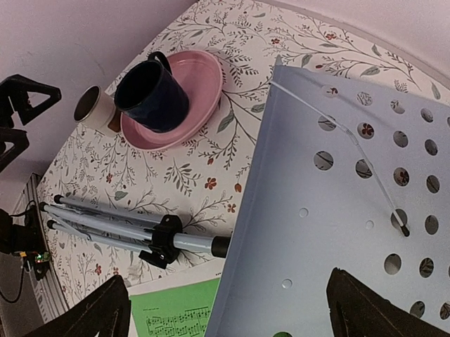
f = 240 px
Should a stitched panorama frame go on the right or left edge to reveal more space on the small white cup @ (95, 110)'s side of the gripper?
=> Left
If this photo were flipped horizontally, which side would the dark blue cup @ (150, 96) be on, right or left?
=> Right
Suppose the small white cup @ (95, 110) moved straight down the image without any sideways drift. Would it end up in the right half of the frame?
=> No
